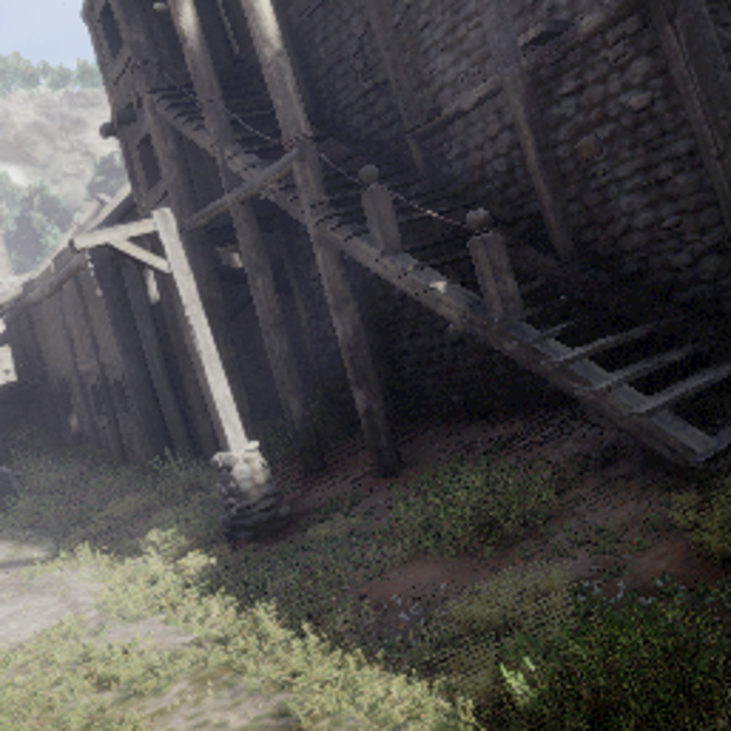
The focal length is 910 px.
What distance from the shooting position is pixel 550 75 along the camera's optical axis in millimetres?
12205

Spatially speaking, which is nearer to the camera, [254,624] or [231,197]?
[254,624]

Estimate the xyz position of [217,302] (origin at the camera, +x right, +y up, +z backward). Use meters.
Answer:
(-2.95, 1.25, -17.64)

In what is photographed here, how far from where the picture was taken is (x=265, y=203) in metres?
18.4

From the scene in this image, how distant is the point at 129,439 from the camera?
75.8 ft

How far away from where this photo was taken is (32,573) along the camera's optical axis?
546 inches

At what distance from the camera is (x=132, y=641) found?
912 centimetres

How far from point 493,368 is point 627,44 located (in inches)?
212

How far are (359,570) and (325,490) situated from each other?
4.96m

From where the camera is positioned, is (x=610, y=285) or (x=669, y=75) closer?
(x=669, y=75)

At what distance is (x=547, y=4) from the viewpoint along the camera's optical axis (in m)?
11.9

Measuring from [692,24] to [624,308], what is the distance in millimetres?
3309

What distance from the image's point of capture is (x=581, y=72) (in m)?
11.8

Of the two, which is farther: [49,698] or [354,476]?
[354,476]

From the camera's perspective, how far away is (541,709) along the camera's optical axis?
18.5ft

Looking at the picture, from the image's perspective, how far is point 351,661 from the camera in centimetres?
694

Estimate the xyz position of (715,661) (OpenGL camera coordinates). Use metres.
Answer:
(2.06, -1.75, -5.65)

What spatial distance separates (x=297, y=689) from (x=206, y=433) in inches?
526

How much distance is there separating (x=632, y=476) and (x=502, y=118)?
5.70 m

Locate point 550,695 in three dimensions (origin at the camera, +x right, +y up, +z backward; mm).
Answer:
(1083, -1967, -5600)

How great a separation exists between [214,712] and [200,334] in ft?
21.9

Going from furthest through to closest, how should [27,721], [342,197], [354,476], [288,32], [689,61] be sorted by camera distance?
[288,32] > [354,476] > [342,197] > [689,61] > [27,721]

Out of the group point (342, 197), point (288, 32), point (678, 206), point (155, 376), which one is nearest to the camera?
point (678, 206)
